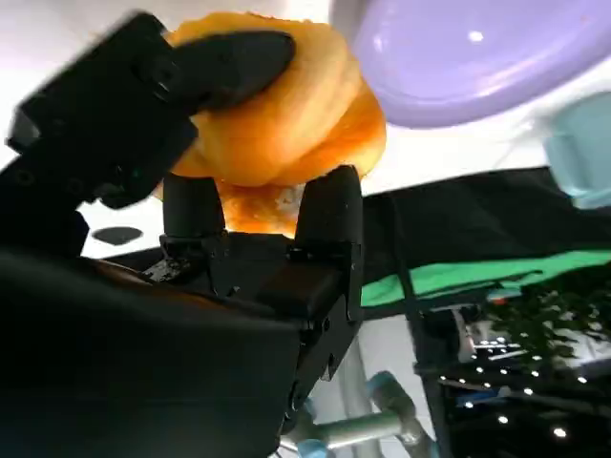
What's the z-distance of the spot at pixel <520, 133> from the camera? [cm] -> 40.9 cm
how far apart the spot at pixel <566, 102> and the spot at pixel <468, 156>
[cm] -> 11.0 cm
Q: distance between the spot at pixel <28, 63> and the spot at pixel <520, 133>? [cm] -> 44.1 cm
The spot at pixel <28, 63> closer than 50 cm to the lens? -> yes
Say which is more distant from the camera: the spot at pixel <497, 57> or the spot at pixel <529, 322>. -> the spot at pixel <529, 322>
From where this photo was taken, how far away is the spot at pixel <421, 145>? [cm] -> 39.5 cm
